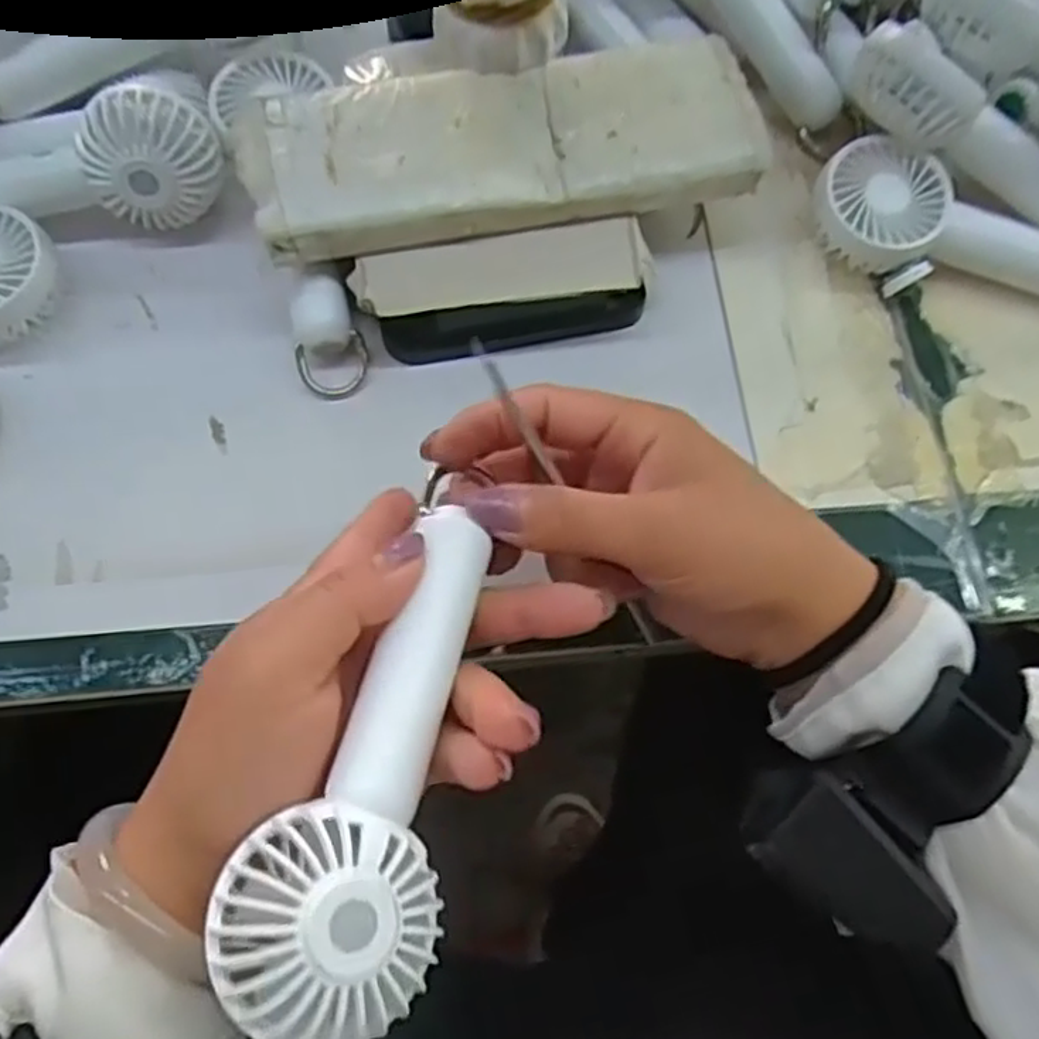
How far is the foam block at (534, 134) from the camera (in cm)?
38.0
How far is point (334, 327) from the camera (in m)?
0.37
